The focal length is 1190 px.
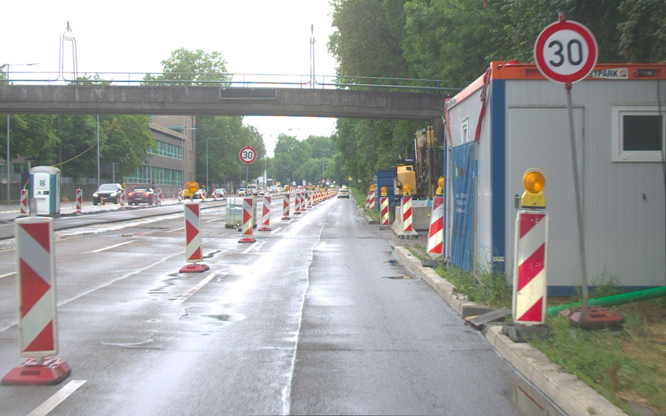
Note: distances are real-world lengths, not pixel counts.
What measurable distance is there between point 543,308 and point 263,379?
15.9 ft

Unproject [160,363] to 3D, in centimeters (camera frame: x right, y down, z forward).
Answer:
(-146, 136, 1017)

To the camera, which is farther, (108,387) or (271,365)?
(271,365)

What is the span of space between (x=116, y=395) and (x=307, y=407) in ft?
5.30

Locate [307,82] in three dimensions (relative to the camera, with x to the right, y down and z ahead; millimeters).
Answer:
(-1005, -5274, 52005)

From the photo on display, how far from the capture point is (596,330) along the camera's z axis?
10.7m

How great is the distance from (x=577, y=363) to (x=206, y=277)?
434 inches

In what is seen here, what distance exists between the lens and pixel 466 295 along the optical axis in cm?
1445

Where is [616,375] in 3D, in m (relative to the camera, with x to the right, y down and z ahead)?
(2.09, 1.25, 8.70)

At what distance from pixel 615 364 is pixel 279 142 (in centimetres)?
3261

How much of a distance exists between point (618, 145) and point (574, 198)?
2.70 ft

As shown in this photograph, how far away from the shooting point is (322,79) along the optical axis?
55.5m

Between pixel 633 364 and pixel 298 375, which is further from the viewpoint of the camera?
pixel 298 375

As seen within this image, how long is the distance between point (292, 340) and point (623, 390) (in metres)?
4.54

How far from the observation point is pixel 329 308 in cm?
1507

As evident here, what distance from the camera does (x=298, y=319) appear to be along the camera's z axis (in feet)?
45.2

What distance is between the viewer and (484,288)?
49.7 feet

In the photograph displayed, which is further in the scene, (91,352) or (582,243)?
(582,243)

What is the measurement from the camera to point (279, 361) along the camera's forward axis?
10.4 metres

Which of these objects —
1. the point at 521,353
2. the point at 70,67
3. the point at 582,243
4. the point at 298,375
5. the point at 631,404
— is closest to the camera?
the point at 631,404

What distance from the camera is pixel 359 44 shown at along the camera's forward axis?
6534 centimetres

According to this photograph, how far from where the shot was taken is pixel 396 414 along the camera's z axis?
8135mm

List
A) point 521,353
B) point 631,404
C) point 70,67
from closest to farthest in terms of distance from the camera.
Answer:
point 631,404
point 521,353
point 70,67
